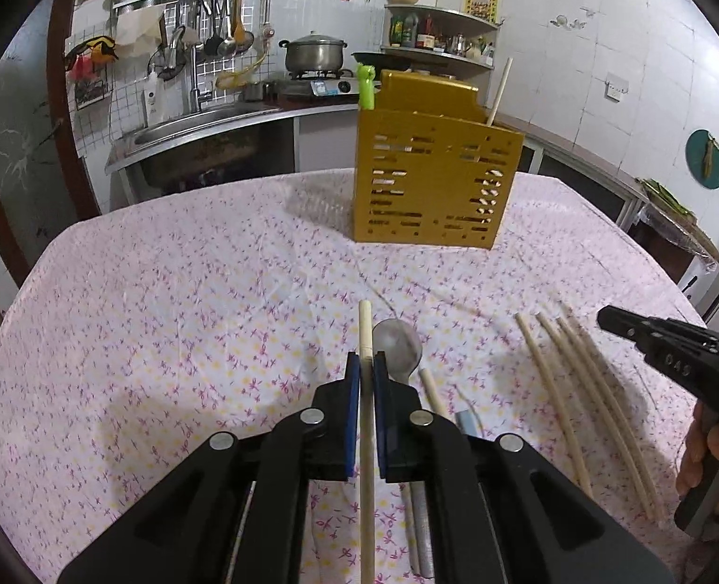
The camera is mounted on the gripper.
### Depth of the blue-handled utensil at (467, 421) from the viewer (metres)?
0.155 metres from the camera.

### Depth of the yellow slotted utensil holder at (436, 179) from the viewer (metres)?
0.238 metres from the camera.

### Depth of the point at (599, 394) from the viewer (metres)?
0.163 metres from the camera.

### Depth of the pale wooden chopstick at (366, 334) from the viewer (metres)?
0.135 metres from the camera.

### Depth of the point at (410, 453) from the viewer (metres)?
0.066 metres from the camera.

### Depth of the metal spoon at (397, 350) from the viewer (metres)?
0.185 metres from the camera.

